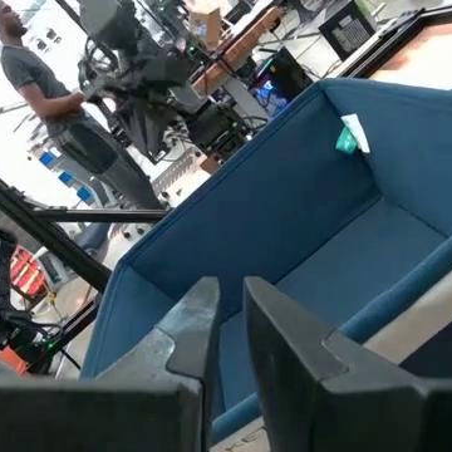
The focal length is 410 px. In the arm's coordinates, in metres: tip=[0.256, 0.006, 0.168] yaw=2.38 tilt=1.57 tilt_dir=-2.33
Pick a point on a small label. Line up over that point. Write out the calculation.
Small label: pixel (345, 142)
Where the gripper would land: below the picture
Gap right in the picture ~ 0.089 m
Gap up in the picture ~ 0.286 m
Picture right, in the arm's axes = (cos(yaw), sin(yaw)) = (cos(2.38), sin(2.38)) = (-0.724, 0.690)
Picture up, in the arm's axes = (-sin(yaw), cos(yaw)) = (-0.690, -0.724)
Move = gap right * picture right + gap up * picture up = 0.089 * (-0.724, 0.690) + 0.286 * (-0.690, -0.724) = (-0.262, -0.146) m
Target = tip + move = (0.256, 0.006) + (-0.262, -0.146) = (-0.006, -0.140) m
Distance to move = sqrt((-0.262)**2 + (-0.146)**2) = 0.300 m
Already lined up (within 0.02 m)? 0.300 >= 0.02, so no
